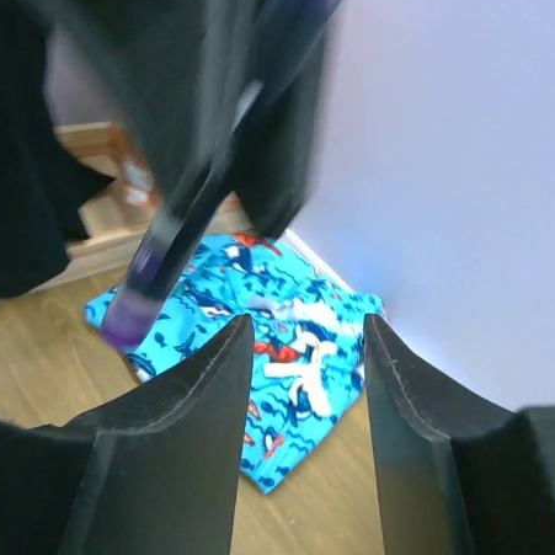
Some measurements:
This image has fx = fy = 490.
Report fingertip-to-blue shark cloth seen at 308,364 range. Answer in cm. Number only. 40.2
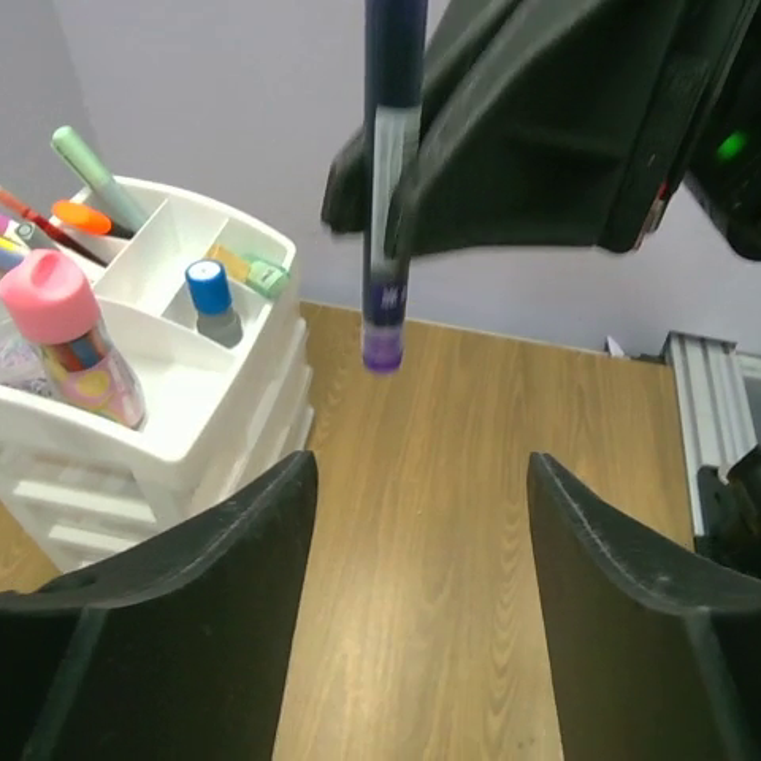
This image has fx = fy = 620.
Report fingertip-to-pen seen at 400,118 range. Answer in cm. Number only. 7.9
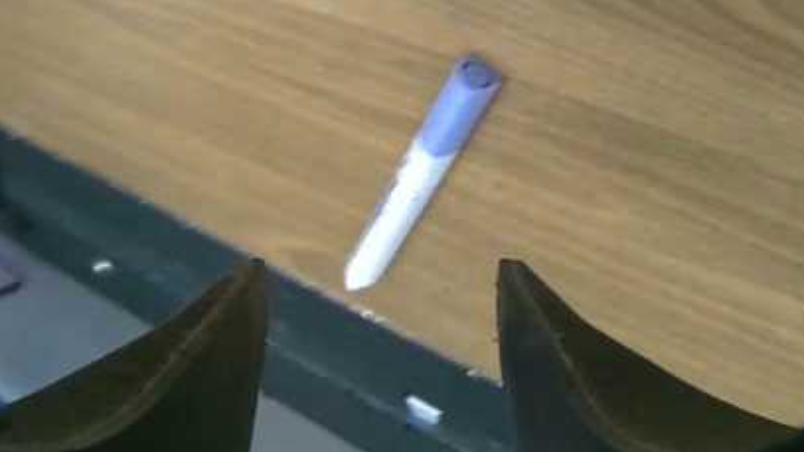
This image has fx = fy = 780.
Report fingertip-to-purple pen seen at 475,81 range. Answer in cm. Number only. 7.1
